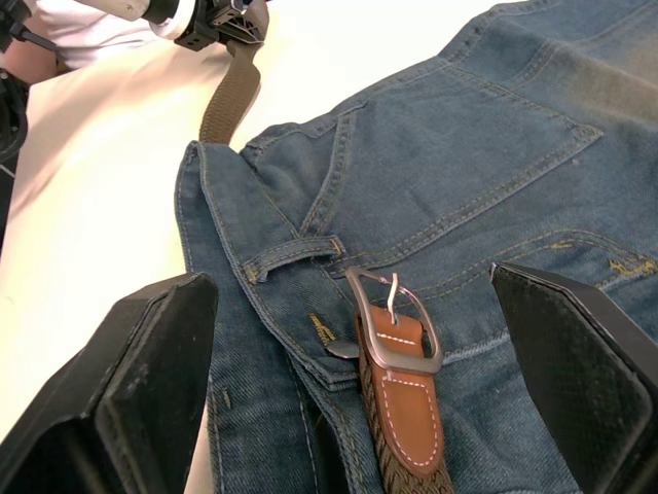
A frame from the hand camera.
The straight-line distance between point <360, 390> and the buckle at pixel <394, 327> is 26 millimeters.
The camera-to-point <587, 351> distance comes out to 65 millimeters.
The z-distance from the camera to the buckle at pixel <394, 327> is 151 millimeters.
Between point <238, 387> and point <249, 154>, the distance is 167 millimeters.
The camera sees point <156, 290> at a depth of 78 millimeters.
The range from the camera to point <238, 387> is 149 millimeters.
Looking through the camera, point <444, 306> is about 185 millimeters away.
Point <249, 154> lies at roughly 271 millimeters from the camera.
